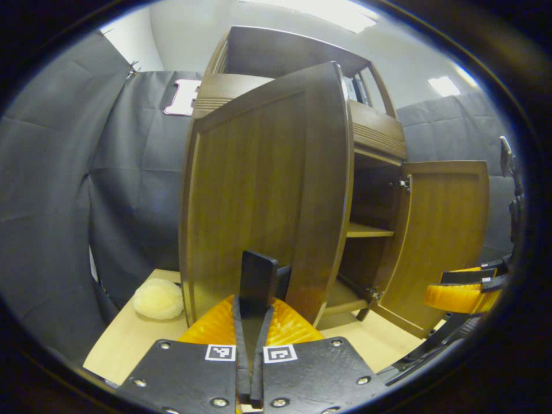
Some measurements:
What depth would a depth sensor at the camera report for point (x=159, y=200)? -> Close to 25.9 in.
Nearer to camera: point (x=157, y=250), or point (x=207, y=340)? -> That's point (x=207, y=340).
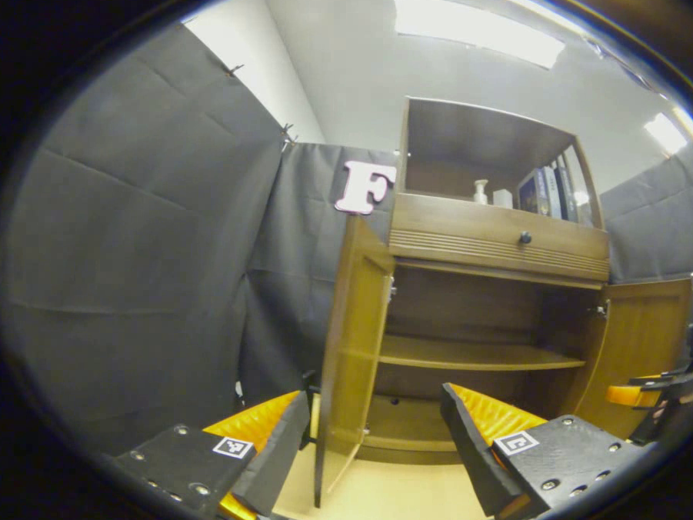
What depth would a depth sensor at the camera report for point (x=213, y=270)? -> Close to 37.3 in.
